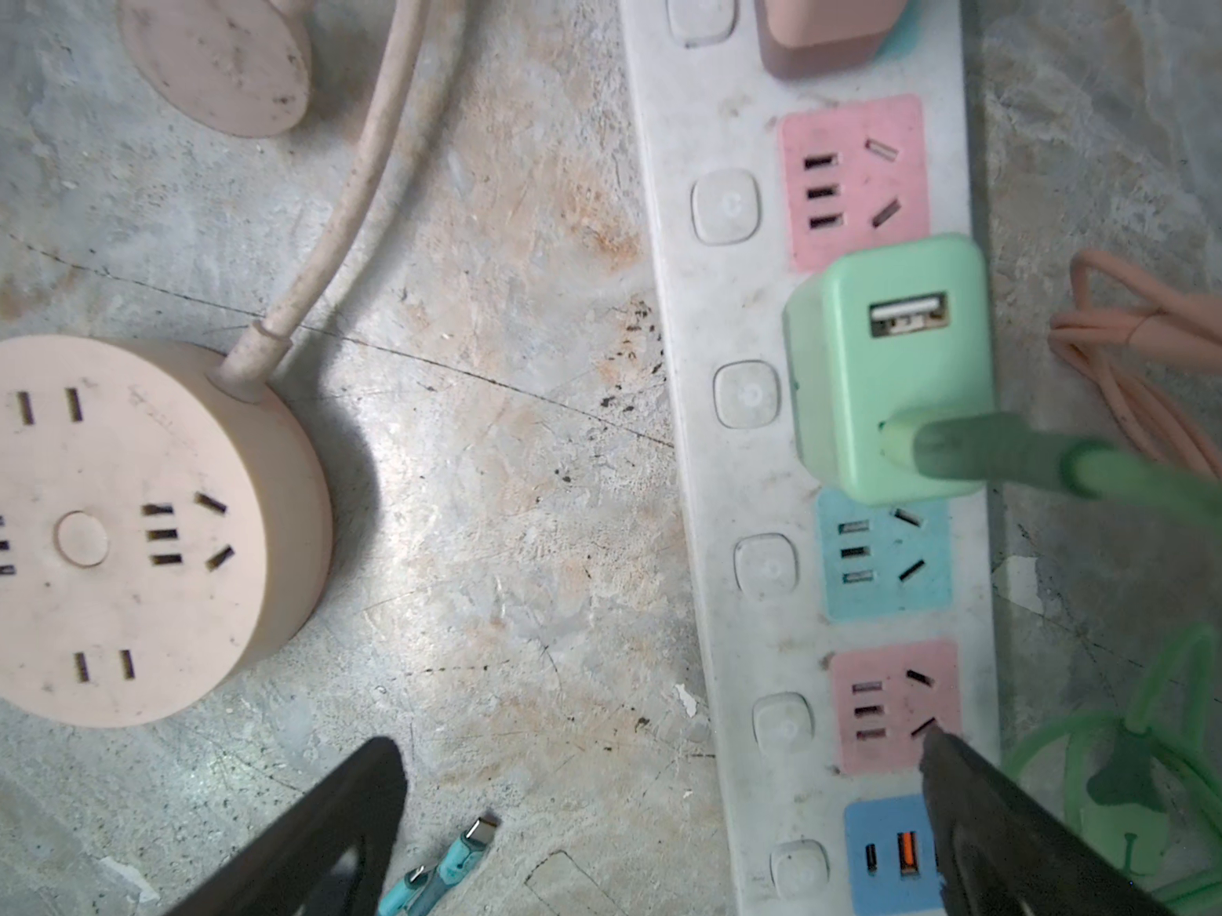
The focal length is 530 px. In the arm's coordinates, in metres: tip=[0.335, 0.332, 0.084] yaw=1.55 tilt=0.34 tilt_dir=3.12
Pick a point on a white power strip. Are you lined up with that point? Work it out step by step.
White power strip: pixel (712, 106)
Spot straight below the gripper: (652, 599)
Gap right in the image ≈ 0.014 m
Gap up in the image ≈ 0.123 m
Image right, in the arm's axes = (cos(yaw), sin(yaw)) = (cos(1.55), sin(1.55)) = (0.021, 1.000)
Image up, in the arm's axes = (-sin(yaw), cos(yaw)) = (-1.000, 0.021)
Move = gap right × image right + gap up × image up = 0.014 × (0.021, 1.000) + 0.123 × (-1.000, 0.021) = (-0.123, 0.017) m
Target = tip + move = (0.335, 0.332) + (-0.123, 0.017) = (0.212, 0.349) m
Distance to move = √((-0.123)² + 0.017²) = 0.124 m
Lined up (within 0.02 m)? 0.124 ≥ 0.02, so no
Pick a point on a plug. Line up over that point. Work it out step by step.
Plug: pixel (885, 321)
Spot straight below the gripper: (652, 599)
Gap right in the image ≈ 0.039 m
Gap up in the image ≈ 0.072 m
Image right, in the arm's axes = (cos(yaw), sin(yaw)) = (cos(1.55), sin(1.55)) = (0.021, 1.000)
Image up, in the arm's axes = (-sin(yaw), cos(yaw)) = (-1.000, 0.021)
Move = gap right × image right + gap up × image up = 0.039 × (0.021, 1.000) + 0.072 × (-1.000, 0.021) = (-0.071, 0.041) m
Target = tip + move = (0.335, 0.332) + (-0.071, 0.041) = (0.264, 0.373) m
Distance to move = √((-0.071)² + 0.041²) = 0.082 m
Lined up to begin with (within 0.02 m)? 0.082 ≥ 0.02, so no
